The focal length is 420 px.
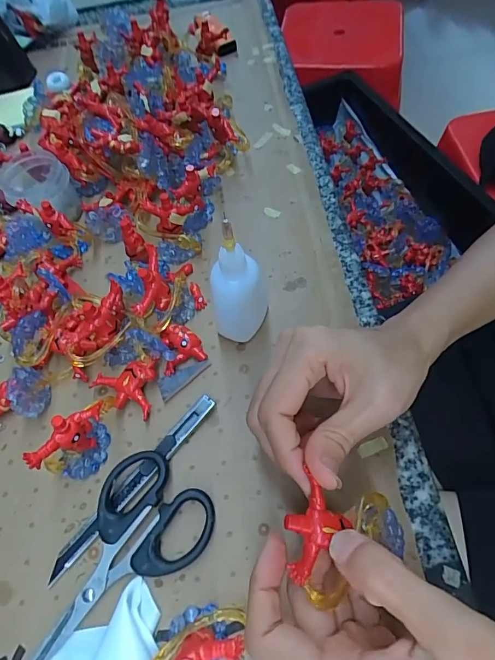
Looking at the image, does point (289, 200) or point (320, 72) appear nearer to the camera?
point (289, 200)

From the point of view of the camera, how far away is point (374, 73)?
2.964ft

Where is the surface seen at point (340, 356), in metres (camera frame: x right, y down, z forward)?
(0.047, 0.013, 0.212)

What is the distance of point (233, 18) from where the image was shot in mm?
549

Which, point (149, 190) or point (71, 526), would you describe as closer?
point (71, 526)

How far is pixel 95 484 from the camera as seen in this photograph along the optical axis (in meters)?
0.26

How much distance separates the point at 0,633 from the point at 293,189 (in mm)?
364

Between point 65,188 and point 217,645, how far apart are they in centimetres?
36.5

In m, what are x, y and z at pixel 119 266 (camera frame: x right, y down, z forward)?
(-0.106, -0.053, 0.349)

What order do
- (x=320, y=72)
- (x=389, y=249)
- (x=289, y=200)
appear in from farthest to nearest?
(x=320, y=72), (x=389, y=249), (x=289, y=200)

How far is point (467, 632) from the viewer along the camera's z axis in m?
0.15

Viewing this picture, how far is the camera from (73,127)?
14.69 inches

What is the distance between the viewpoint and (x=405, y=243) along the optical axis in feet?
2.07

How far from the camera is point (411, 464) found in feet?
0.84

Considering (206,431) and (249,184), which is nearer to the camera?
(206,431)

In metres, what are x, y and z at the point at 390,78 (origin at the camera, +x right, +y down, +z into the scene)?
(0.321, -0.561, 0.947)

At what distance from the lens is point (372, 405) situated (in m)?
0.21

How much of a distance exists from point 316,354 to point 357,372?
0.97 inches

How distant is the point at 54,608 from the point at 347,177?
0.66 m

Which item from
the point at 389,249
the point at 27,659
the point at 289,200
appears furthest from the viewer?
the point at 389,249

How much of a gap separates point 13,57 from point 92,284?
1.221 ft

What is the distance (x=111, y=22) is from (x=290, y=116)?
0.876 feet

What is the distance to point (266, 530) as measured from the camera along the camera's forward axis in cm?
24.0
